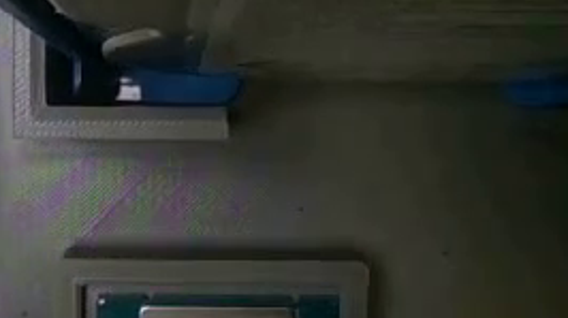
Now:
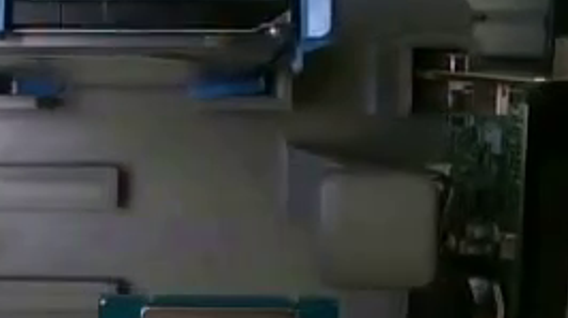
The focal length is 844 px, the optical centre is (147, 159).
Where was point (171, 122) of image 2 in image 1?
[468, 162]
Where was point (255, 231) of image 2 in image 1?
out of view
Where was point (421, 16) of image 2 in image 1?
out of view
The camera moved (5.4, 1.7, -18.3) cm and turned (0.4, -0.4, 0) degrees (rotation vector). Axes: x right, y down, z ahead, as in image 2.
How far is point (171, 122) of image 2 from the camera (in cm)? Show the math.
Same point in image 1: (468, 162)
Lens distortion: small
With the camera's turn undone = (468, 162) rotated by (-0.4, 0.4, 0) degrees = (475, 168)
Shift in x = 475 - 171 = 304 px
Pixels from centre = 475 - 147 = 328 px
Depth = (focal length * move right - pixels from centre * move ahead) / shift = (844 * 5.4 - 328 * (-18.3)) / 304 = (4557.6 - (-6002.4)) / 304 = 10560 / 304 = 34.7 cm
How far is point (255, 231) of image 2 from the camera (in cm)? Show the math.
Same point in image 1: out of view, so can't triangulate
Estimated depth ~ 34.7 cm
